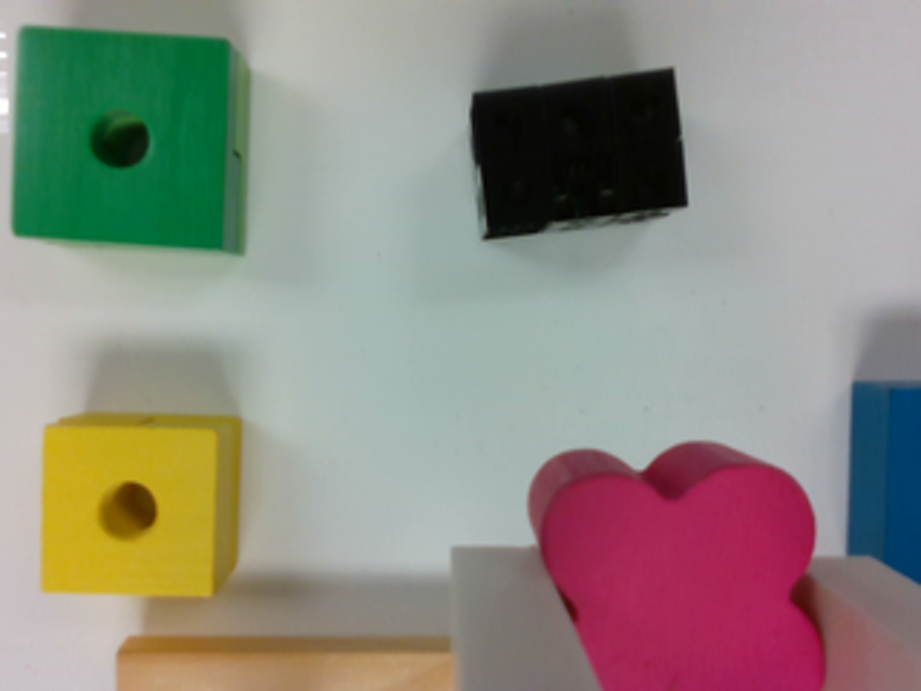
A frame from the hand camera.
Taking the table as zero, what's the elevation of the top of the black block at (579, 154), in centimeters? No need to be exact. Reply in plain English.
It reaches 4cm.

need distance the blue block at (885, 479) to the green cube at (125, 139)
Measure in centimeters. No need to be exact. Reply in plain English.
~25cm

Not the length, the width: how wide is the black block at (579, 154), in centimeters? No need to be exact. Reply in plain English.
About 4cm, judging by the image.

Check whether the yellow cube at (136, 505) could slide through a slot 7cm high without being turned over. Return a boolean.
true

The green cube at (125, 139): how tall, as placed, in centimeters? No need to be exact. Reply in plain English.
Its top is 3cm up.

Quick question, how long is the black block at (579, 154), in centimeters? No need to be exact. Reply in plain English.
Around 6cm long.

